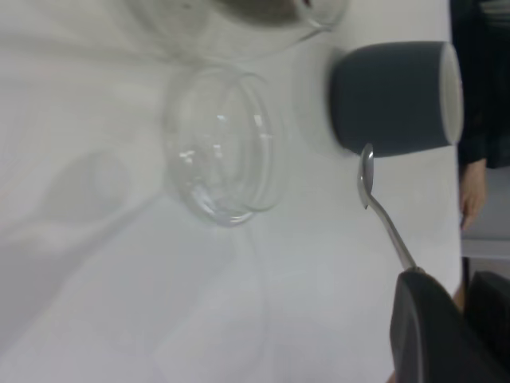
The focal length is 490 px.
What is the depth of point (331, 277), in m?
0.409
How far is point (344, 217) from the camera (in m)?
0.434
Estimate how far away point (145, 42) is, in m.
0.228
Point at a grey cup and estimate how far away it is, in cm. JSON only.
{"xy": [395, 92], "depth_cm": 36.6}
